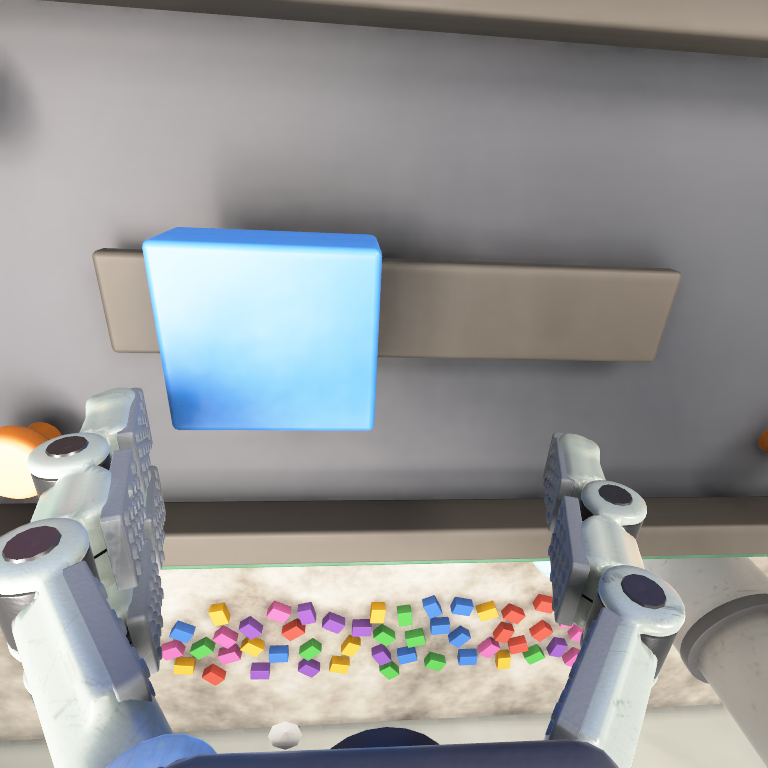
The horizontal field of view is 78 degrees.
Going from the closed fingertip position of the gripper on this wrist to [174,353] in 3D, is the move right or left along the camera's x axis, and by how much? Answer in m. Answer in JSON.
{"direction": "left", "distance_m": 0.049}

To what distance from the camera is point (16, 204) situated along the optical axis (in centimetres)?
15.3

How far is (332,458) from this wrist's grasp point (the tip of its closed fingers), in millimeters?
64

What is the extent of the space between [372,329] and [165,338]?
5.6 centimetres

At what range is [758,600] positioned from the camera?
0.591 metres

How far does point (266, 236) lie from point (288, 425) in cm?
5.4

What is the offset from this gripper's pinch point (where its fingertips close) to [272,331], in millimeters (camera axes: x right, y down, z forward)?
(-22, -36, -17)

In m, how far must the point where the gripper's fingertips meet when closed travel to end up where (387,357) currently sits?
0.054

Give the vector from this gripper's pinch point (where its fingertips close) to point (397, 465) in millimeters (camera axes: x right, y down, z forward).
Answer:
(14, 14, 66)

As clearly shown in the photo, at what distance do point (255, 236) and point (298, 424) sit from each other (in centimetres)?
5.5

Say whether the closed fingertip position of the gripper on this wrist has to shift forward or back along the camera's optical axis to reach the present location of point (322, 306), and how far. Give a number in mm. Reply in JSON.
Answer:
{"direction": "back", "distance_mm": 19}

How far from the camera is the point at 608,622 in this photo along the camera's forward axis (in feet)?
0.276

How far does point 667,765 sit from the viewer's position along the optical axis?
152.3cm

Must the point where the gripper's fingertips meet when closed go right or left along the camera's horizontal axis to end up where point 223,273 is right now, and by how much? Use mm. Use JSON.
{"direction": "left", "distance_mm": 33}

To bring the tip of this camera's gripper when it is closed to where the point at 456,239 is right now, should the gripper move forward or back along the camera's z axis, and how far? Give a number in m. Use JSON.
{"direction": "forward", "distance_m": 0.024}

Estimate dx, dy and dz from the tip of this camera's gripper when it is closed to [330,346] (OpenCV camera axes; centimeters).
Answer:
(-0.7, -3.2, -1.4)

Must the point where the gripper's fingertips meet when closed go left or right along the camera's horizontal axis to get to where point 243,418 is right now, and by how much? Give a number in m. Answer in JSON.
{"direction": "left", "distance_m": 0.033}

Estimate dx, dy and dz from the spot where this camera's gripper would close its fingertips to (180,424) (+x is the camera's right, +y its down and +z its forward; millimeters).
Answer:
(-51, -10, -6)

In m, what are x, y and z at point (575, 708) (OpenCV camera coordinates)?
(0.029, 0.049, 0.070)

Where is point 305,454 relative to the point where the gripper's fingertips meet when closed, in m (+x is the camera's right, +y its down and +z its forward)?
(-0.026, 0.009, 0.059)
